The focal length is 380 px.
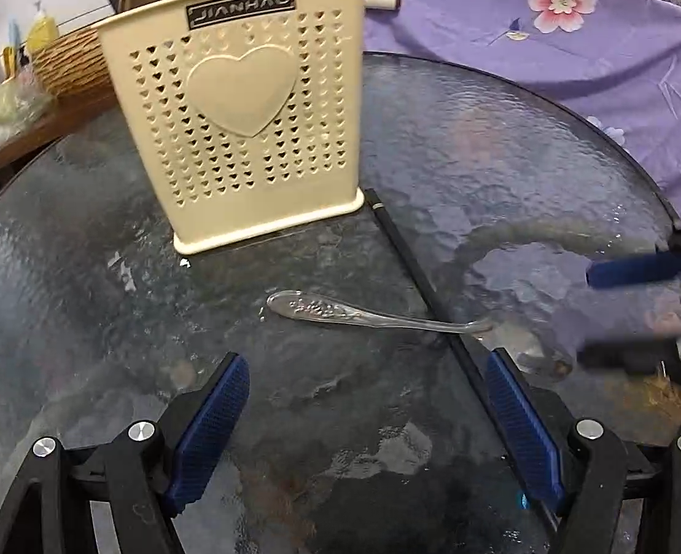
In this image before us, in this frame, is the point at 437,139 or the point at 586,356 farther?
the point at 437,139

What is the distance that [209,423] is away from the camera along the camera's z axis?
85mm

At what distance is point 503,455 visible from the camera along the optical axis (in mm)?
141

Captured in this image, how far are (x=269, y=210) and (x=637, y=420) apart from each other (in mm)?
247

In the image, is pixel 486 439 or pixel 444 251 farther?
pixel 444 251

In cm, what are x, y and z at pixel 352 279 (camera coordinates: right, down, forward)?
(0.7, 0.1, 21.6)

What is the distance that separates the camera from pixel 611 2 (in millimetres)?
436

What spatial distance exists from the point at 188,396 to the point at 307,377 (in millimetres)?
91

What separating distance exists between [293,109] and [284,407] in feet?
0.500

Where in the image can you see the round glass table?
(61, 270)

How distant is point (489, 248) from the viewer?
22.7cm

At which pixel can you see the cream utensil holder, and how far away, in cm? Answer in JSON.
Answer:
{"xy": [240, 111], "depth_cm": 17.9}

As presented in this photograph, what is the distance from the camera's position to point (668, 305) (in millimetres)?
180

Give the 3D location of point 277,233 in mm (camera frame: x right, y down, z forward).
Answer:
(-42, -29, 246)

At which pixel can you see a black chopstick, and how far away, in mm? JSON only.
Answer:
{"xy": [411, 265], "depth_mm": 221}

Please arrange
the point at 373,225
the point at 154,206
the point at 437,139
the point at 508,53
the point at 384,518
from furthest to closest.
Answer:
the point at 508,53 → the point at 437,139 → the point at 154,206 → the point at 373,225 → the point at 384,518

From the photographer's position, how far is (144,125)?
167 mm

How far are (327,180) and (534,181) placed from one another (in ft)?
0.577

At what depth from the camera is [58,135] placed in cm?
53.6

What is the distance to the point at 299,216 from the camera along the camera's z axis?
245mm
